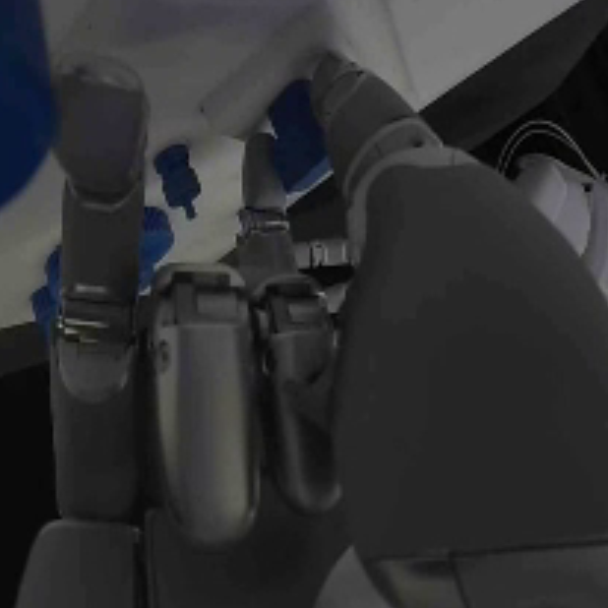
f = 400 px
**Question:** Tell me the distance from the viewpoint to the surface at (95, 22).
a) 3.8 centimetres b) 22.6 centimetres c) 12.4 centimetres d) 6.9 centimetres
**Answer:** d

**Question:** What's the distance from my viewpoint to the surface at (464, 39)?
a) 8.1 centimetres b) 16.5 centimetres
**Answer:** b

**Question:** How much distance separates the camera from the surface at (7, 340)?
a) 21.3 centimetres b) 41.6 centimetres
**Answer:** a

**Question:** Compared to the surface at (296, 163), how much farther from the lens is the surface at (429, 45)?
a) 2.4 centimetres b) 17.1 centimetres c) 9.0 centimetres d) 4.7 centimetres
**Answer:** a

**Question:** For this image, is the surface at (39, 243) less than 20 centimetres away from the camera?
a) No b) Yes
**Answer:** b

**Question:** Depth to the surface at (143, 22), please.
a) 2.6 centimetres b) 5.4 centimetres c) 3.7 centimetres d) 7.8 centimetres
**Answer:** d

